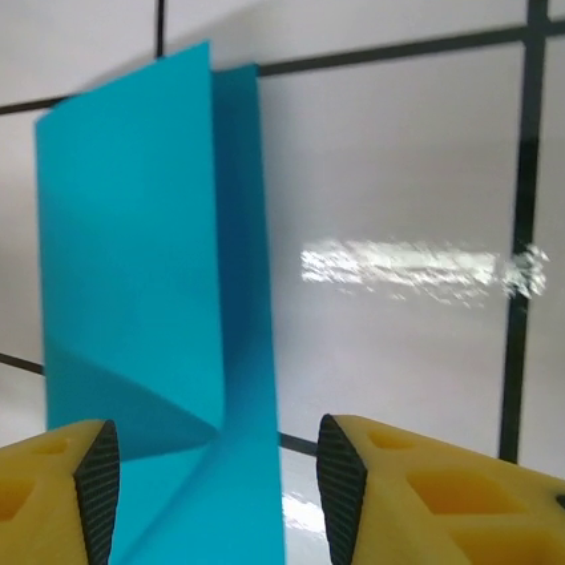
the creased teal paper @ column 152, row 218 lateral side relative to the gripper: left
gripper line to the creased teal paper, vertical (wrist cam) (cm; count down as positive): -1.4
the creased teal paper distance to camera (cm): 15.0
